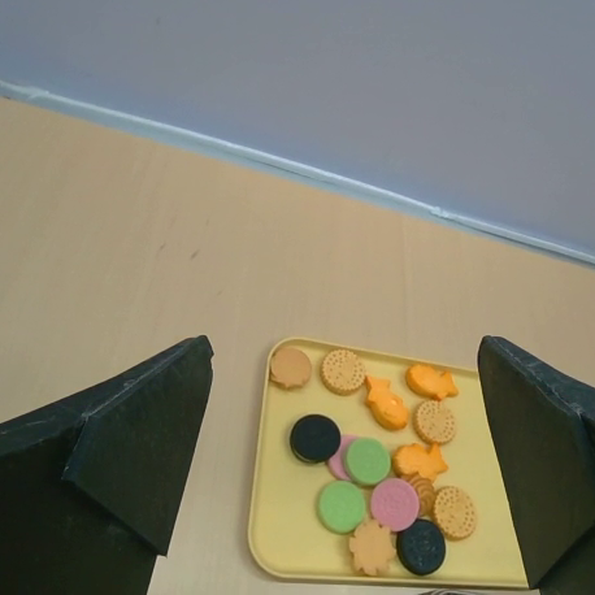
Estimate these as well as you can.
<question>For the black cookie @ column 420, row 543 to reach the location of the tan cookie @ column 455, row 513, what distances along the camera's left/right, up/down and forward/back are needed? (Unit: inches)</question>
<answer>1.5 inches to the right, 0.5 inches up, 1.3 inches forward</answer>
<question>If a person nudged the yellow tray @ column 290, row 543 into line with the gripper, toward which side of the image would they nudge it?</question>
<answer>right</answer>
